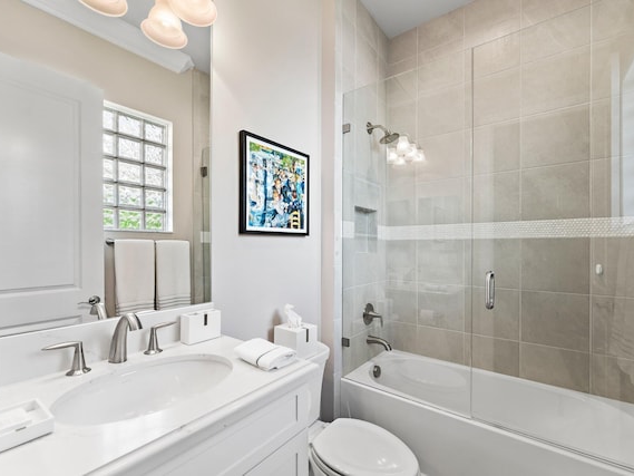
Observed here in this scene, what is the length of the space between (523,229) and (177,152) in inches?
75.1

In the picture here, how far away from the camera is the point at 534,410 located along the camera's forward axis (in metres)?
1.69

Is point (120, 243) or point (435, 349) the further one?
point (435, 349)

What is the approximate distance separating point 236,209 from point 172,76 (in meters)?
0.56

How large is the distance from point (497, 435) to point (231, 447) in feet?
4.16

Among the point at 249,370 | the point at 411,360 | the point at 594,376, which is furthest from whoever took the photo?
the point at 411,360

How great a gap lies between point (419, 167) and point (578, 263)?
3.50 ft

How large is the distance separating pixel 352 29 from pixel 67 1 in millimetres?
1688

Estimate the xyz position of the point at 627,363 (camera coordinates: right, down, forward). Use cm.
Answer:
(153, 62, 150)

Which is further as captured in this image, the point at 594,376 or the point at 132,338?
the point at 594,376

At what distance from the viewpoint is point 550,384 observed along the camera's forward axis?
1.78 m

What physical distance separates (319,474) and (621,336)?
5.32 ft

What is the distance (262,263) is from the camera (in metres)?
1.55

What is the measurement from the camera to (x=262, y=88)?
1534 mm

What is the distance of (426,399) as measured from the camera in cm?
171

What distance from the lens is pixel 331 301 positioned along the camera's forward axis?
1921mm

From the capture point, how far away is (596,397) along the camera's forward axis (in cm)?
161

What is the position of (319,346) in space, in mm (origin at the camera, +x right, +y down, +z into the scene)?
(14, 576, 1658)

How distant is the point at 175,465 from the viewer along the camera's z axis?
1.98 feet

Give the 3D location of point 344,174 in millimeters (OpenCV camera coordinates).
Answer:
(185, -416, 2030)

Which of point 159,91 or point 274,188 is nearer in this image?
point 159,91

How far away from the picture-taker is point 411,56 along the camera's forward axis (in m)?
2.48

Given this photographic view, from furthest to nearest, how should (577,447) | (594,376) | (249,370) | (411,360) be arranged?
(411,360), (594,376), (577,447), (249,370)
